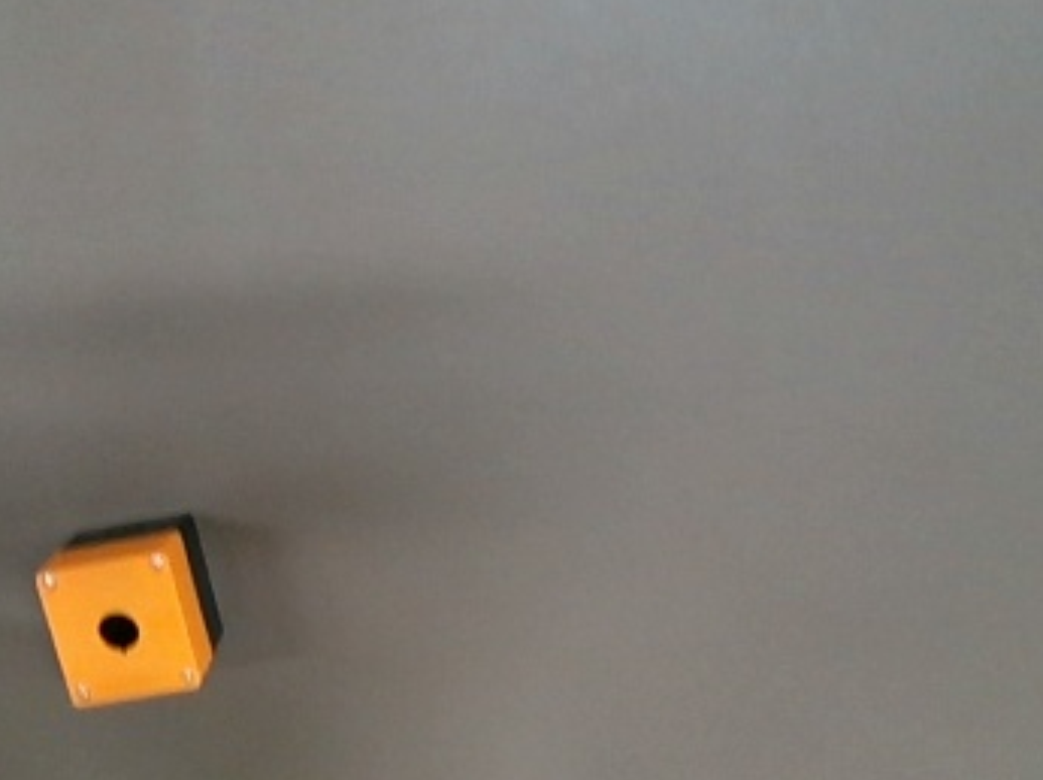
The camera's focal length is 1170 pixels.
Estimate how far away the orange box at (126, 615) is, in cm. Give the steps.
True size ≈ 8.7 cm
Edges: (52, 634), (213, 593)
Apparent size = √((213 − 52)² + (634 − 593)²) = 166 px
Depth = focal length × true size / apparent size = 1170 × 8.7 / 166 = 61.3 cm
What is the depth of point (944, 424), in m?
0.631
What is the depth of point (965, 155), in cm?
59.4
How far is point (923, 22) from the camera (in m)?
0.578
